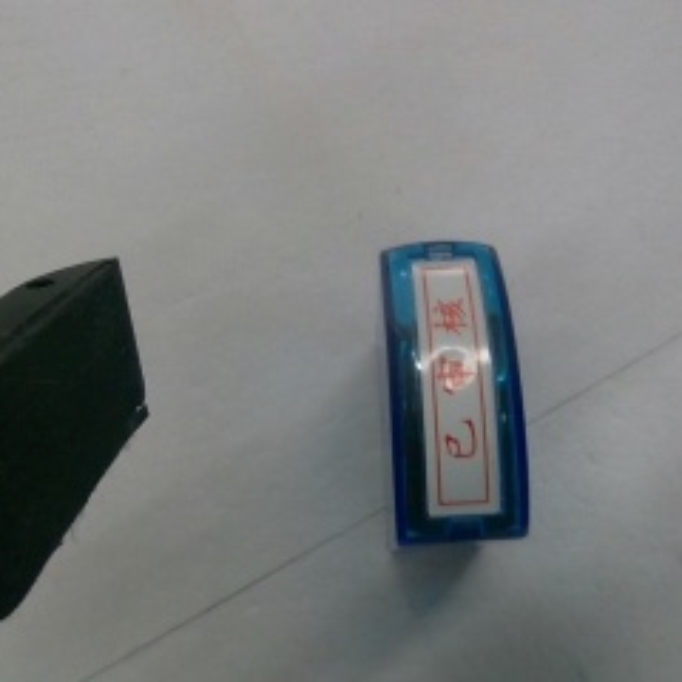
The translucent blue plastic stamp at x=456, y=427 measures 1.8 cm across.
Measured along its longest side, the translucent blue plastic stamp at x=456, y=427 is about 4.5 cm.
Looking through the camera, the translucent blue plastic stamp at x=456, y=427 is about 8.5 cm away.
